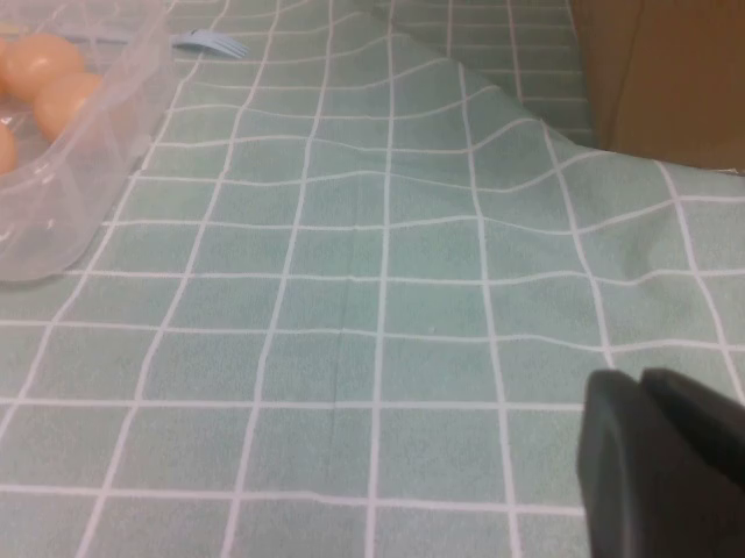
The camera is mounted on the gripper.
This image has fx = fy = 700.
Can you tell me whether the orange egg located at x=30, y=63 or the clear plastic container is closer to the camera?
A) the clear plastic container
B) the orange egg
A
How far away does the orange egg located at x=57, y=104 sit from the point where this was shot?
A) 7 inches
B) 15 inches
B
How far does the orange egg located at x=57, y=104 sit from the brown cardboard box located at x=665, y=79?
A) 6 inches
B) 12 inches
B
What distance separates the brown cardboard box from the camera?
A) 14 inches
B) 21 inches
A
